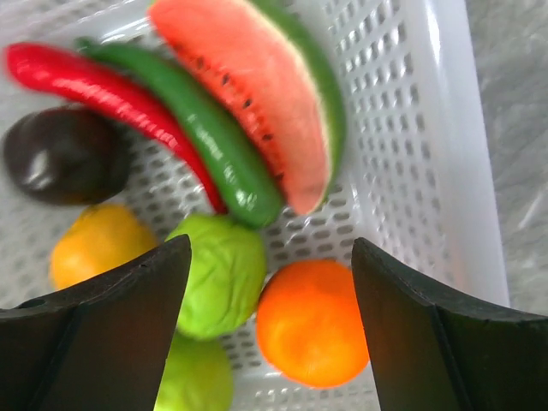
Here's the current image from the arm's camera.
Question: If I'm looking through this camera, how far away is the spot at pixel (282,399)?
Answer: roughly 0.249 metres

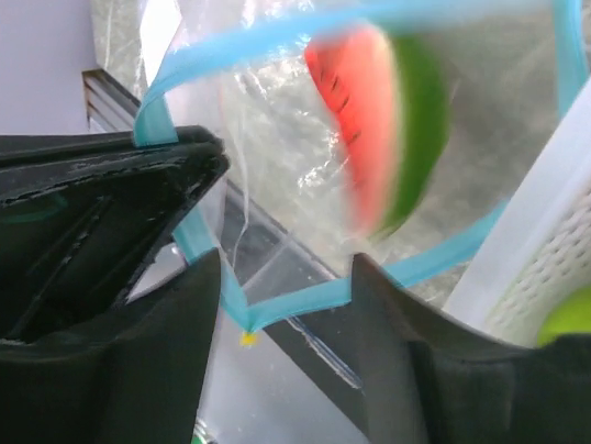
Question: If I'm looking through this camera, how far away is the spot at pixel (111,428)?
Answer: roughly 0.066 metres

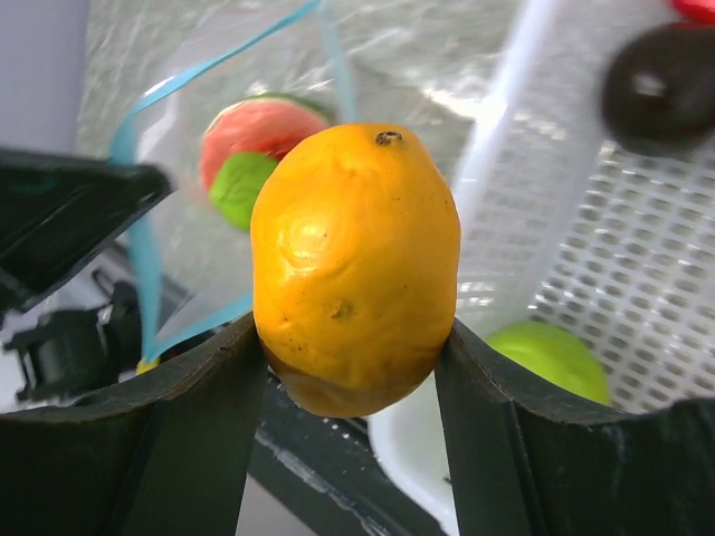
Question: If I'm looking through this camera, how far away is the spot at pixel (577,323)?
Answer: roughly 0.282 metres

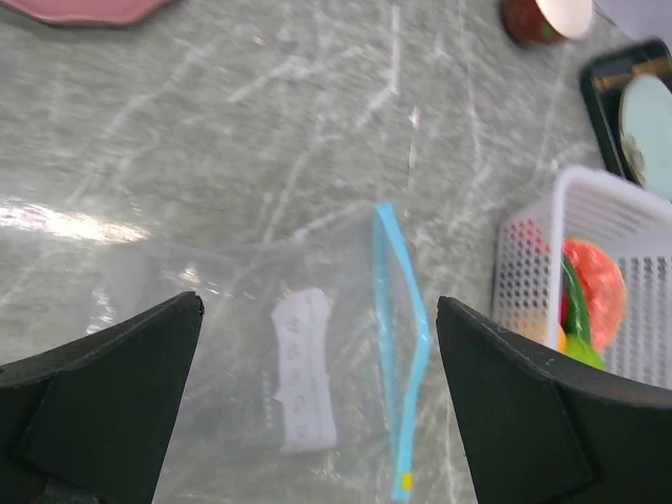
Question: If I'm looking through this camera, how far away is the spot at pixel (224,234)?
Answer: roughly 0.339 metres

